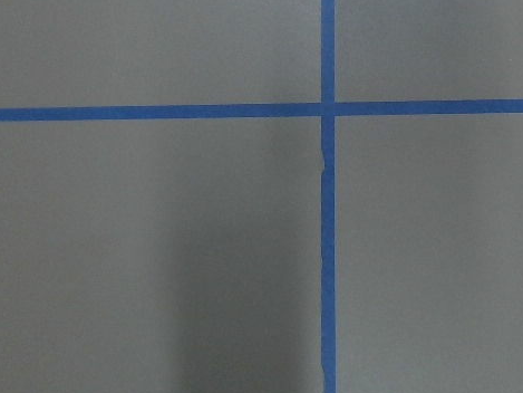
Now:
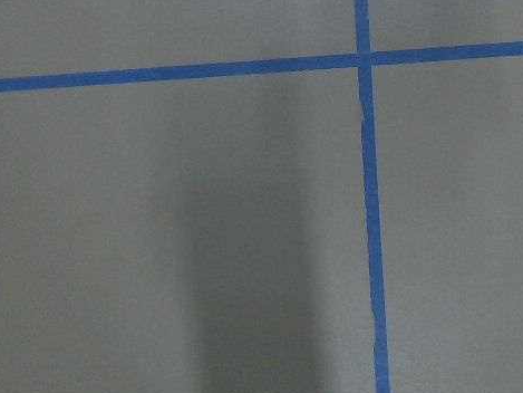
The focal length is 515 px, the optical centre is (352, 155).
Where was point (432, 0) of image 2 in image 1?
[398, 55]
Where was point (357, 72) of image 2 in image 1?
[320, 121]
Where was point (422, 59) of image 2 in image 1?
[385, 112]
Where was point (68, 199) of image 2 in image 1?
[19, 234]
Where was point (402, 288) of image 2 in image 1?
[353, 344]
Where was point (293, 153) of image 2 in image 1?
[252, 199]
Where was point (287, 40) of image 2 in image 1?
[252, 86]
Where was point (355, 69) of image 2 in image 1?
[318, 119]
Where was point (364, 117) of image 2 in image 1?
[324, 167]
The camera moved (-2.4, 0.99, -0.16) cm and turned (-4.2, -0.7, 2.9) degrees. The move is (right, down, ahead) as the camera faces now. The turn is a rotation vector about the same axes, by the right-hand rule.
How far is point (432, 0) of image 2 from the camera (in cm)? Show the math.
Same point in image 1: (398, 55)
Lens distortion: small
Without the rotation = (398, 55) rotated by (4.2, 0.7, -2.9) degrees = (399, 13)
Shift in x = 399 - 432 = -33 px
Pixels from centre = 399 - 352 = 47 px
Depth = (focal length * move right - pixels from centre * move ahead) / shift = (515 * (-2.4) - 47 * (-0.16)) / (-33) = (-1236 - (-7.52)) / (-33) = -1228.48 / (-33) = 37.2 cm
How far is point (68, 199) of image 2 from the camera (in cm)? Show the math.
Same point in image 1: (19, 234)
Lens distortion: small
Without the rotation = (19, 234) rotated by (4.2, 0.7, -2.9) degrees = (34, 212)
Shift in x = 34 - 68 = -34 px
Pixels from centre = 34 - 352 = -318 px
Depth = (focal length * move right - pixels from centre * move ahead) / shift = (515 * (-2.4) - (-318) * (-0.16)) / (-34) = (-1236 - 50.88) / (-34) = -1286.88 / (-34) = 37.8 cm
